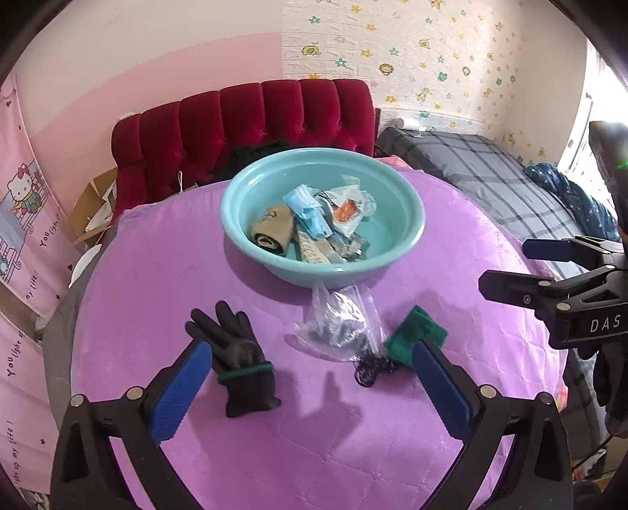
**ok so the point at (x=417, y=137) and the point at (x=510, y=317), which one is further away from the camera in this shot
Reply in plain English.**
The point at (x=417, y=137) lies farther out.

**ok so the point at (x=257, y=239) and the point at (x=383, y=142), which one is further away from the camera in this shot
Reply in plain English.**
The point at (x=383, y=142) lies farther out.

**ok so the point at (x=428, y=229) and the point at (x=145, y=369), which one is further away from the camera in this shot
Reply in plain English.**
The point at (x=428, y=229) lies farther out.

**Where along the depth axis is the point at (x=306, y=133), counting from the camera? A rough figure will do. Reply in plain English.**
About 966 mm from the camera.

